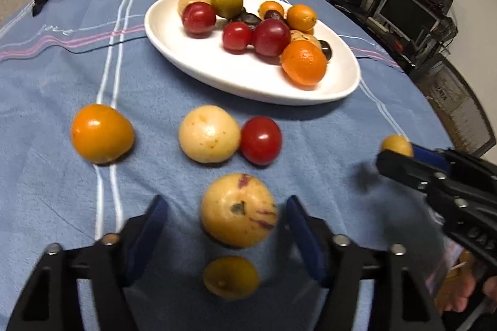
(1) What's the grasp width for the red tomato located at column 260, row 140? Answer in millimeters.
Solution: approx. 27 mm
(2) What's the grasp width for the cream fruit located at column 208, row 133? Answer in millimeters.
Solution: approx. 37 mm
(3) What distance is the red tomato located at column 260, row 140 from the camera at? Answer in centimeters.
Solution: approx. 13.0 cm
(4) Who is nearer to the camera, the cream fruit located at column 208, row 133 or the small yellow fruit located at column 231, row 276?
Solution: the small yellow fruit
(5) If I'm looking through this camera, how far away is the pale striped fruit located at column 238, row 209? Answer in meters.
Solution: approx. 0.098 m
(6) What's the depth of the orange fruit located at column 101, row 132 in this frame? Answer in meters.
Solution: approx. 0.106 m
